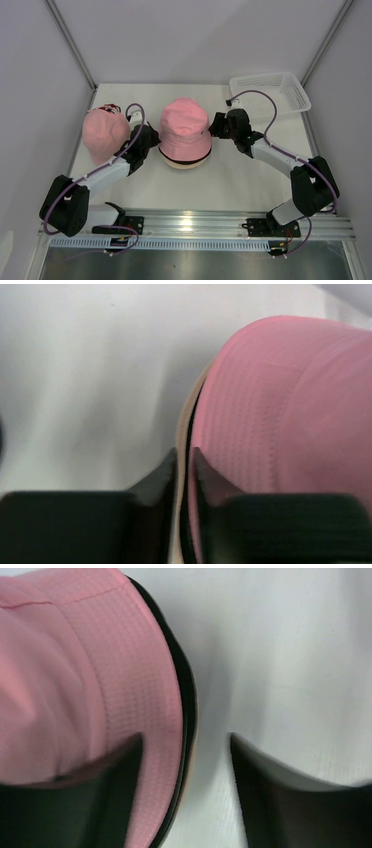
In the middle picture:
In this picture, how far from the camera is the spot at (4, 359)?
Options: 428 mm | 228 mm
228 mm
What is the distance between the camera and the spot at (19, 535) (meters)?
0.031 m
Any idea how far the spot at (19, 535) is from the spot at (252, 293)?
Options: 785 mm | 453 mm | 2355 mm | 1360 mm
453 mm
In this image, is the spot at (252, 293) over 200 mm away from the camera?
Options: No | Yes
Yes
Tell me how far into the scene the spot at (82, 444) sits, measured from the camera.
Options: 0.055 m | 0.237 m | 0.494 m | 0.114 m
0.237 m
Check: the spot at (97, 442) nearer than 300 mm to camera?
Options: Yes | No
Yes
